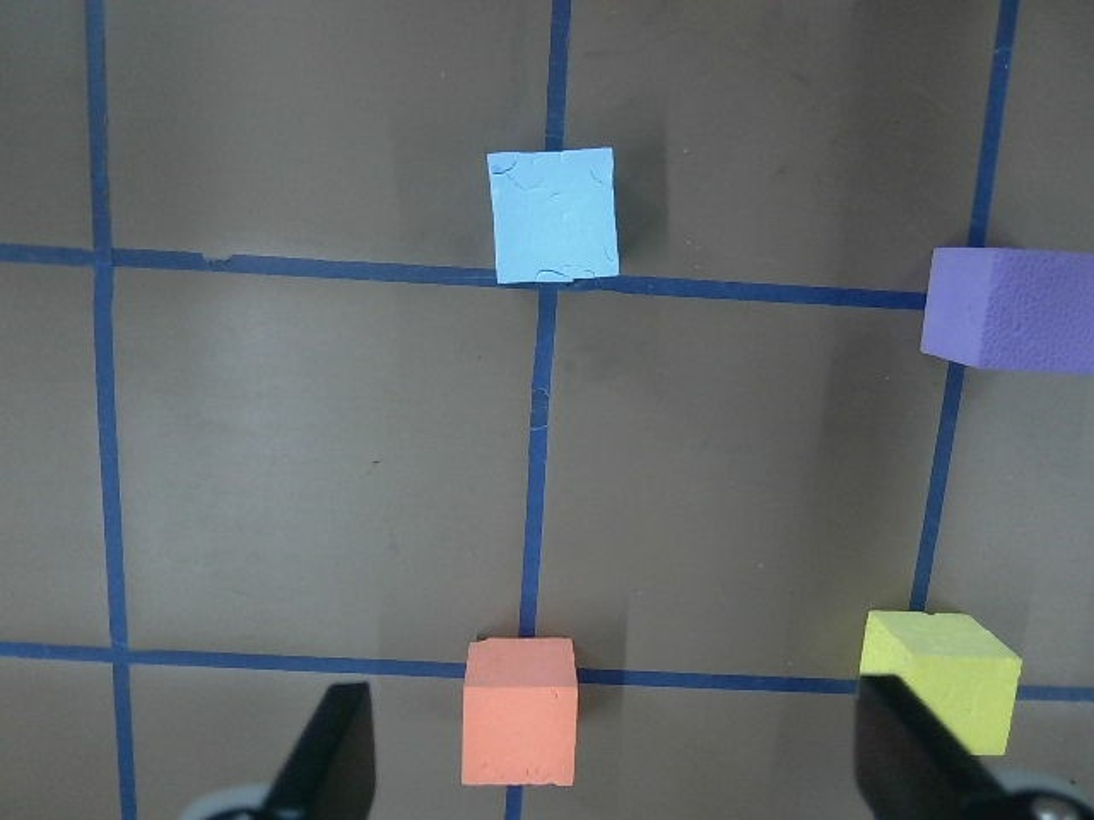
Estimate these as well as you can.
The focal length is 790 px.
Prompt: need width of the resting blue block at x=552, y=197
Response: ~5.7 cm

